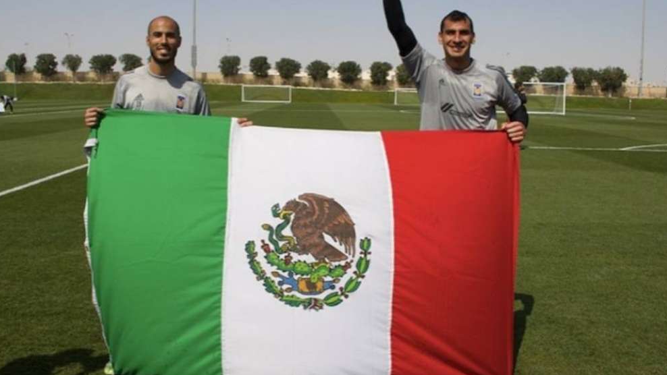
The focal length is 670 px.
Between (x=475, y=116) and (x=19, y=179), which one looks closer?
(x=475, y=116)

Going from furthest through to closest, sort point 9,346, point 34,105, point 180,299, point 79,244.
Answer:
point 34,105 > point 79,244 > point 9,346 > point 180,299

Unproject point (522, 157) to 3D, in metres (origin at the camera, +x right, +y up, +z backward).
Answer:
(4.70, 0.75, -16.95)

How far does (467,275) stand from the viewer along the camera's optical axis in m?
3.77

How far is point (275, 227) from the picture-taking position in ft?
12.0

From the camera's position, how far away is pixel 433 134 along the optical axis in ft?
13.2

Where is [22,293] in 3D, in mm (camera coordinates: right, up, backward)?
(-2497, -854, -5366)

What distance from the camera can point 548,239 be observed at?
26.3ft

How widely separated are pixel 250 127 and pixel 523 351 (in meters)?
2.37

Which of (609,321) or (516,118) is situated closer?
(516,118)

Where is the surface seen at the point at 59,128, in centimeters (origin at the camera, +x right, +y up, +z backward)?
(-985, 212, -2395)

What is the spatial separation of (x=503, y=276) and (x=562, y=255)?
3.67 metres

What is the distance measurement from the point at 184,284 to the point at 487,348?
1720mm

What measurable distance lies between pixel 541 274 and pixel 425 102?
284 cm

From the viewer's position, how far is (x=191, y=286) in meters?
3.63

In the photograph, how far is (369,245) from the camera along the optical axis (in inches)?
146

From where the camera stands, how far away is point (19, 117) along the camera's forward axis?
31.9 m

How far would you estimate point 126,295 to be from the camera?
3.64 meters

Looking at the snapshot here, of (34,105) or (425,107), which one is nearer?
(425,107)

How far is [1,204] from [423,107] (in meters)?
6.91

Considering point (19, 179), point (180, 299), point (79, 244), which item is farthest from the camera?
point (19, 179)

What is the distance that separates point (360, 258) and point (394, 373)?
652mm

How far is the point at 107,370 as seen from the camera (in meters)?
3.97
